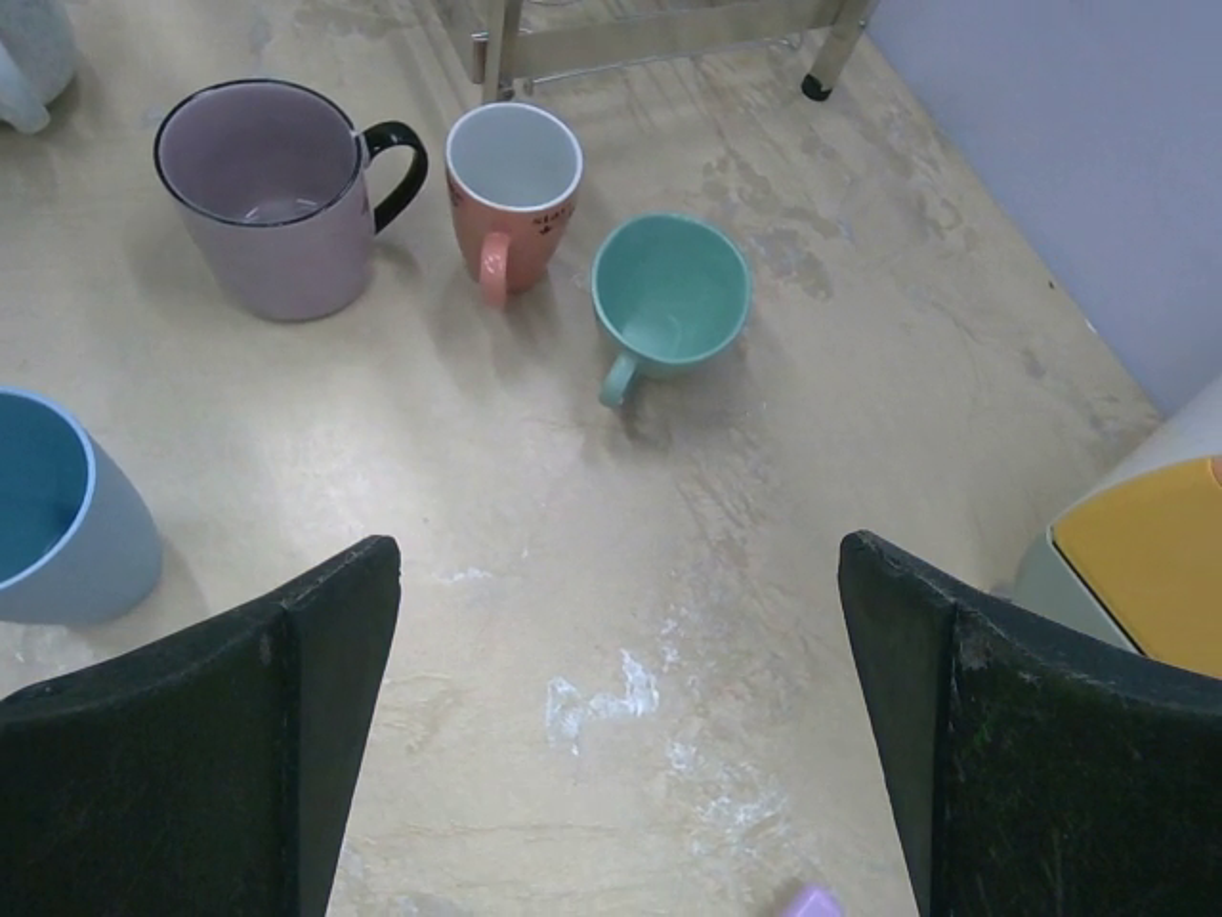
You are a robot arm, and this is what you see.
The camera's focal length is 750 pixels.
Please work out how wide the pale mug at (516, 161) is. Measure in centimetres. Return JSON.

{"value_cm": 6.0}

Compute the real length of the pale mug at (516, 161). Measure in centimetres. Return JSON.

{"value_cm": 9.8}

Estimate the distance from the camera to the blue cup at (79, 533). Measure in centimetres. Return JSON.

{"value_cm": 25.4}

